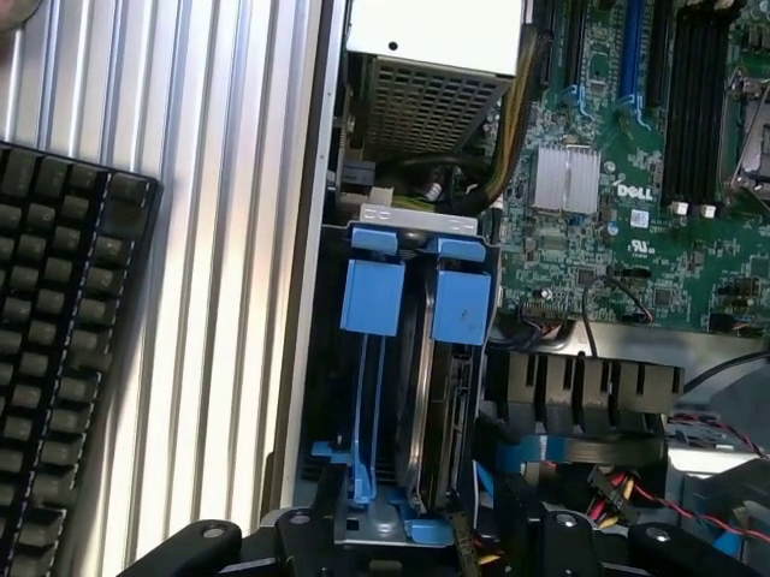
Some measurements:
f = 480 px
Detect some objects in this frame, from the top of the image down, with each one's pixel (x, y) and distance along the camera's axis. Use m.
1. silver heat sink: [416, 107]; 0.200 m
2. silver heat sink: [567, 178]; 0.311 m
3. black keyboard: [75, 235]; 0.275 m
4. green motherboard: [708, 269]; 0.330 m

